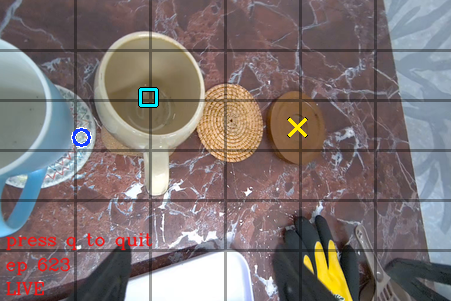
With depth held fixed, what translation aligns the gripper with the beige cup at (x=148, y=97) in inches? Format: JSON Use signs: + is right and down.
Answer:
{"right_in": -2.5, "down_in": -0.9}
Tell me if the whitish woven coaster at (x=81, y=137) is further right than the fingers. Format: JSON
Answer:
{"answer": false}
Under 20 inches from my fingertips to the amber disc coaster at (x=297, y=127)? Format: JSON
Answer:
{"answer": true}
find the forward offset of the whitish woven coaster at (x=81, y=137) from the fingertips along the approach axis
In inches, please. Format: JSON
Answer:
{"answer_in": 5.6}
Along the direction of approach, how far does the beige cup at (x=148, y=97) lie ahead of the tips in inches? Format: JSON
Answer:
{"answer_in": 7.3}
